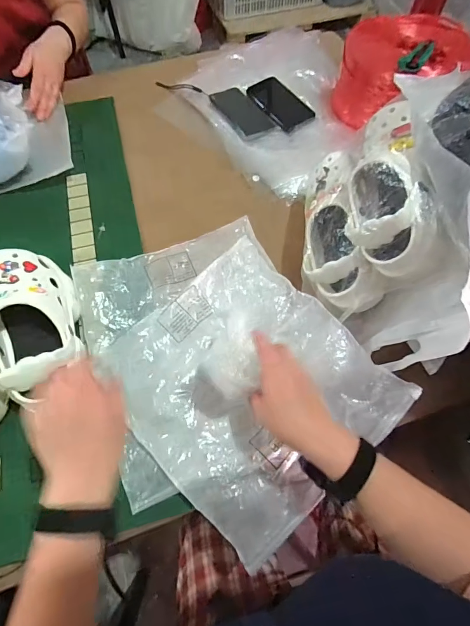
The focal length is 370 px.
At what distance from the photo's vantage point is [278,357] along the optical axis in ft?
1.44

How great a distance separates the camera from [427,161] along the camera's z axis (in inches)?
16.57

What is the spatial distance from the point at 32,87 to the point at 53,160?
18.8 centimetres

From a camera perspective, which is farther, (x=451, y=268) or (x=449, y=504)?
(x=451, y=268)

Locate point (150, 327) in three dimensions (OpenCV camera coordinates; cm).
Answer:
(-12.7, 2.2, 55.6)

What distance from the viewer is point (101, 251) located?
2.097 ft

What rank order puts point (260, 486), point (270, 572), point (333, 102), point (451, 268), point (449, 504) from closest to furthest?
point (449, 504), point (451, 268), point (260, 486), point (270, 572), point (333, 102)

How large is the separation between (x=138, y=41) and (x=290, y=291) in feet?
5.99

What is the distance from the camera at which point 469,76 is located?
42.3 cm

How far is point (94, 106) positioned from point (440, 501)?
929 millimetres

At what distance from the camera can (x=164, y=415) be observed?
0.50 metres

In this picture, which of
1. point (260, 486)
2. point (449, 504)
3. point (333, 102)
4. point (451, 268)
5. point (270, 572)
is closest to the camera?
point (449, 504)

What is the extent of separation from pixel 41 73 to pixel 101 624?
1242 millimetres

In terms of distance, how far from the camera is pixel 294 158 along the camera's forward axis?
0.67 metres

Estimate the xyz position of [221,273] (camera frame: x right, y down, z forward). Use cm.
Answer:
(-2.0, -6.2, 57.8)

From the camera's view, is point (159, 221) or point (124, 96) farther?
point (124, 96)

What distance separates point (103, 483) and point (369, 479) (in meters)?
0.27

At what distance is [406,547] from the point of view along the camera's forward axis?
0.36 meters

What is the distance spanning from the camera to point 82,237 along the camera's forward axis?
2.135 feet

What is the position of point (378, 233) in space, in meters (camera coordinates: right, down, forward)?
(0.170, -0.095, 0.438)

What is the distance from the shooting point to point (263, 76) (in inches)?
30.84

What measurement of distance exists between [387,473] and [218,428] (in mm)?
213
